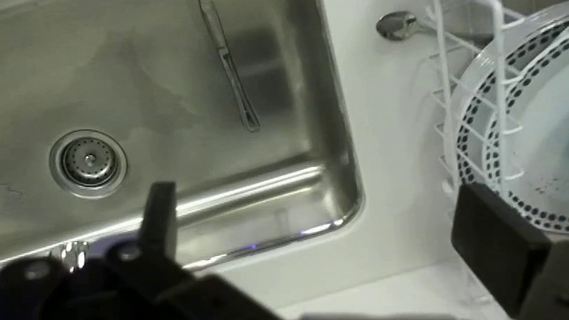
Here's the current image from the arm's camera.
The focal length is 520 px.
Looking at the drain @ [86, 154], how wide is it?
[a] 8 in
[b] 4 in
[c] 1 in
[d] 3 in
[b] 4 in
